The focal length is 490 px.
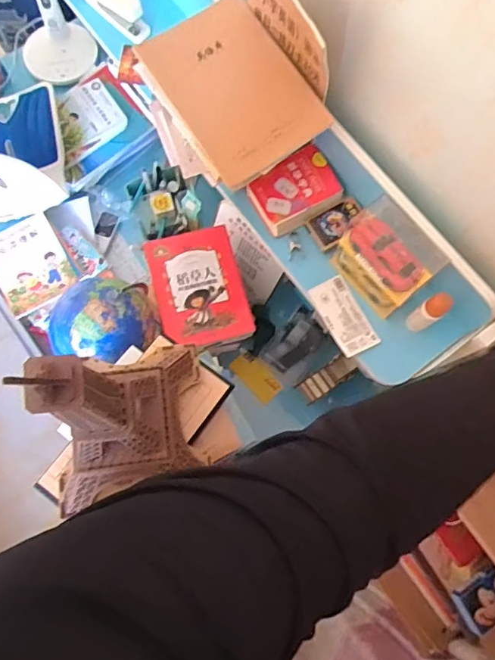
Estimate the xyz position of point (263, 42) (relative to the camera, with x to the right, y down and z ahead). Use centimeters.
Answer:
(2.2, -41.1, 69.2)

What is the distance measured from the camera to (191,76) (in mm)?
665

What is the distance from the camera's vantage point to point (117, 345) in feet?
2.79

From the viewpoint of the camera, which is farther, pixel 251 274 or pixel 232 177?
pixel 251 274

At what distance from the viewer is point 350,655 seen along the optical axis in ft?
3.74

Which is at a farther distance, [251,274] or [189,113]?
[251,274]

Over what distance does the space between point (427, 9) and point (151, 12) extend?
1.790 ft

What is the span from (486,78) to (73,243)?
89.4 cm

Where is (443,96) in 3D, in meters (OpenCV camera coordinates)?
(0.237, -0.283, 0.595)

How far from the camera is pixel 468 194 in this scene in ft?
2.12

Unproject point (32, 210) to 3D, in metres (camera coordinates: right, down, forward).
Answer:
(-0.490, -0.273, 1.096)

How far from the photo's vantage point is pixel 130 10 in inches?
32.44

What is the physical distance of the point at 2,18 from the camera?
1.31 meters

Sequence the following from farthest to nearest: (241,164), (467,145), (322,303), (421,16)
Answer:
1. (322,303)
2. (241,164)
3. (467,145)
4. (421,16)

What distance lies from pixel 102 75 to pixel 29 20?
0.38 meters

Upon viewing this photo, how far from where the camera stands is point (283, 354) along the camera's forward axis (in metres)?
1.14

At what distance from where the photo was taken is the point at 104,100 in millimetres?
1165

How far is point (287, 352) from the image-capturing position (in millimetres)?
1141

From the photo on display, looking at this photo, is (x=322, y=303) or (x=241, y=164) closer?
(x=241, y=164)

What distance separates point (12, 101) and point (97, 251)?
39.9 centimetres

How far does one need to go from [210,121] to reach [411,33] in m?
0.27

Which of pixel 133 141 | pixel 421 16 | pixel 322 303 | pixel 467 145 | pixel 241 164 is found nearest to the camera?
pixel 421 16

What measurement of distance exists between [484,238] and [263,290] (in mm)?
504
